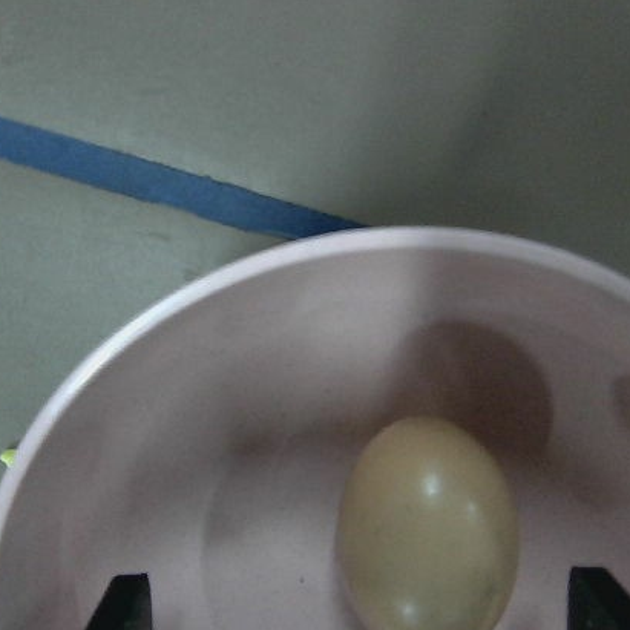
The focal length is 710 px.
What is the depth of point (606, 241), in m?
0.181
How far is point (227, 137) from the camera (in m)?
0.176
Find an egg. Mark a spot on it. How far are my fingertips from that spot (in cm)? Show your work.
Where the fingertips would meet: at (354, 592), depth: about 16.0 cm
Egg: at (426, 528), depth: about 16.0 cm
Ahead = object depth - fingertip depth = 16.0 - 16.0 = 0.0 cm
Right of the fingertips: about 1.6 cm
Down from the fingertips: about -1.5 cm
Total distance = sqrt(ahead^2 + right^2 + down^2) = sqrt(0.0^2 + 1.6^2 + (-1.5)^2) = 2.2 cm
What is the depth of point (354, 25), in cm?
17.1
